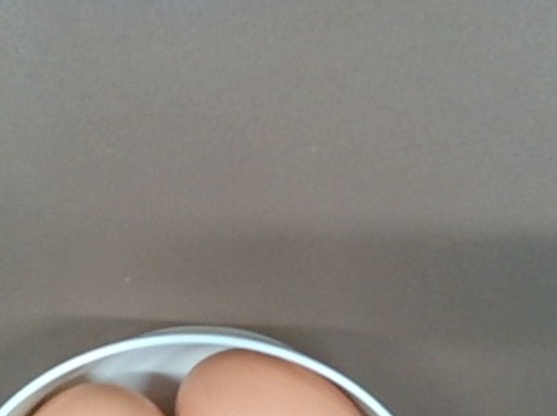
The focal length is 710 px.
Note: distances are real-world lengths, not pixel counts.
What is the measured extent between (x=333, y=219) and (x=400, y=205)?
0.02 meters

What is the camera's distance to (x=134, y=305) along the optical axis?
0.623ft

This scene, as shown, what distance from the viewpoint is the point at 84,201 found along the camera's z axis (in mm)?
186

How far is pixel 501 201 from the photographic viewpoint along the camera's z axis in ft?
0.63

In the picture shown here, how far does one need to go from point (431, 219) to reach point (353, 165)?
0.03 metres

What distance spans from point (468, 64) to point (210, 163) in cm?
7.0

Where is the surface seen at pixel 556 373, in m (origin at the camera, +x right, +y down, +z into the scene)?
(0.078, 0.047, 0.200)

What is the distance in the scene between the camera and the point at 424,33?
0.19m

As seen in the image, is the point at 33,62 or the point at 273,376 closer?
the point at 273,376

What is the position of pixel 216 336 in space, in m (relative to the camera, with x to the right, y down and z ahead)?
(-0.013, 0.027, 0.148)

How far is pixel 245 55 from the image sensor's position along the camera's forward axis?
18.4cm

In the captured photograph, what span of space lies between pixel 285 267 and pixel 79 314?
58mm

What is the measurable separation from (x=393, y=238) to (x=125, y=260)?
0.237 feet

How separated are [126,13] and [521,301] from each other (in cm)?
12.9

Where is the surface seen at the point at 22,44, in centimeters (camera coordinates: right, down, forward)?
(-6.4, -4.1, 18.0)

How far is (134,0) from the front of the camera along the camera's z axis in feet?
0.59

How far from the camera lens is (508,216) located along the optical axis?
19.3 centimetres

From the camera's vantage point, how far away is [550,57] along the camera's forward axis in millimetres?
189

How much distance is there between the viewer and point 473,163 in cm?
19.1

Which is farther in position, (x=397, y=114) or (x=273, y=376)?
(x=397, y=114)

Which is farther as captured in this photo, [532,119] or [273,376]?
[532,119]
